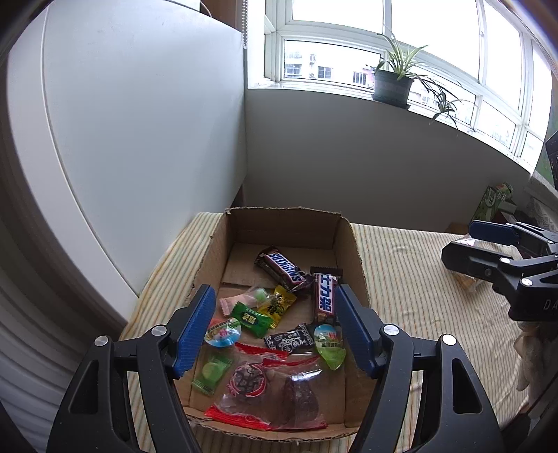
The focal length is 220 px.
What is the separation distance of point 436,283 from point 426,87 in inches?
21.34

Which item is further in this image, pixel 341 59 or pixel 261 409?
pixel 341 59

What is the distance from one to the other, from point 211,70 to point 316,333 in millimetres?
493

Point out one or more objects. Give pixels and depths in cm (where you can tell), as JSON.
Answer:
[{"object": "green candy", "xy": [252, 319], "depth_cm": 22.2}, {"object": "jelly cup", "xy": [330, 345], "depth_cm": 18.4}, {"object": "open cardboard box", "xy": [352, 244], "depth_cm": 24.5}, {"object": "clear red-edged bag", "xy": [276, 387]}, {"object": "potted plant", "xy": [392, 85], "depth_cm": 50.0}, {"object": "green carton", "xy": [495, 202]}]

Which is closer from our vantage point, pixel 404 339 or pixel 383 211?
pixel 404 339

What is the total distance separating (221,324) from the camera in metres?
0.205

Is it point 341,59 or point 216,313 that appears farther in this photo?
point 341,59

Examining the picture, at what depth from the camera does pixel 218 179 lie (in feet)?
1.646

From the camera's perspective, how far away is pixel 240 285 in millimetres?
264

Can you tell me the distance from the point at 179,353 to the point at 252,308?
18.3 centimetres

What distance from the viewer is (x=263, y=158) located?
0.727m

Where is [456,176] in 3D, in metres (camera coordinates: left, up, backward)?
(-0.751, 0.231, -0.635)

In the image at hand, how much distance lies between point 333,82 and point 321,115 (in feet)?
2.722

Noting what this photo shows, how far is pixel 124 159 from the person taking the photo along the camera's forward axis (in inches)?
7.33

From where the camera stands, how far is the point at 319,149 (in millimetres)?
683

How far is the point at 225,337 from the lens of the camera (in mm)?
191

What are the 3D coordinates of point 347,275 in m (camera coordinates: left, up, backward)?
(-0.086, -0.053, -0.243)

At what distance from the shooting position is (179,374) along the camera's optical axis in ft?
0.188
